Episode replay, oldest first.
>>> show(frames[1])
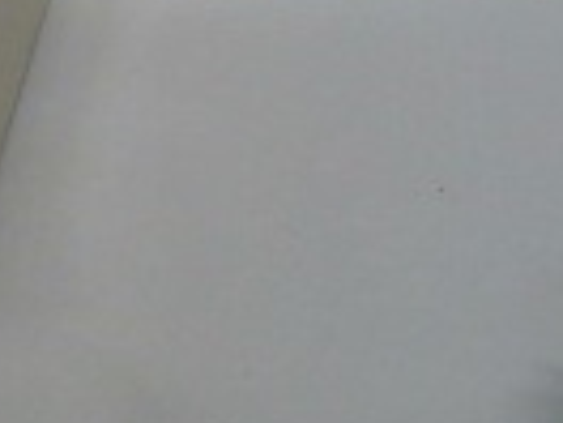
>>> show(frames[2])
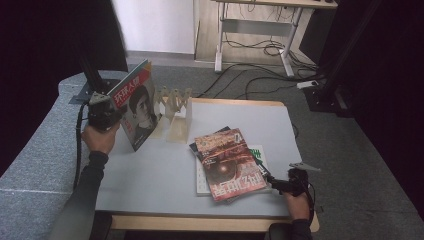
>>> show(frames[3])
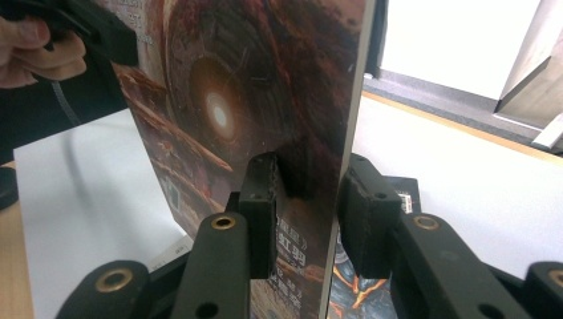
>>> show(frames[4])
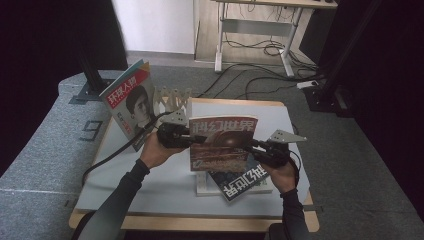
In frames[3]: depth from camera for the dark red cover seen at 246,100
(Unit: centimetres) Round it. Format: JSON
{"estimate_cm": 11}
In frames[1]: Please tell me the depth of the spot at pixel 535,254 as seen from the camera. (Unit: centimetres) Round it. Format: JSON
{"estimate_cm": 12}
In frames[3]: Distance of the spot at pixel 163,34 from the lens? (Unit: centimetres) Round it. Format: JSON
{"estimate_cm": 14}
